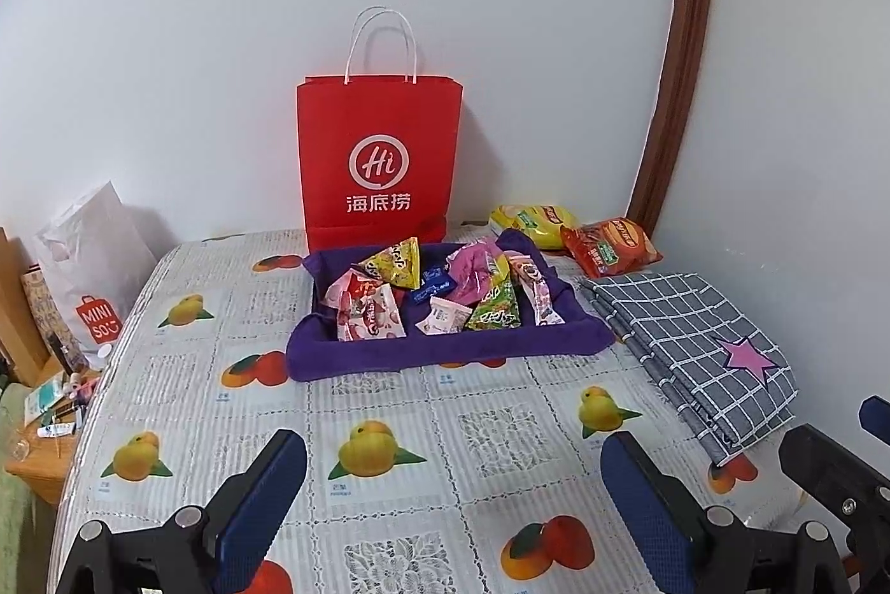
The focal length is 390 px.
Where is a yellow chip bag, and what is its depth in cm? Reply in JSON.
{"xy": [527, 216], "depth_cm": 65.4}
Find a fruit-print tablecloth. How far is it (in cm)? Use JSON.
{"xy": [396, 457], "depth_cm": 33.1}
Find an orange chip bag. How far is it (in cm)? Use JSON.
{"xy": [610, 248], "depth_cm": 61.2}
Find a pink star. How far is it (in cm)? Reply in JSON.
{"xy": [748, 359], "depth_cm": 44.2}
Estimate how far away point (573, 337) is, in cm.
45.4
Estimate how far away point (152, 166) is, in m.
0.487
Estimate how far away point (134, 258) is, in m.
0.491
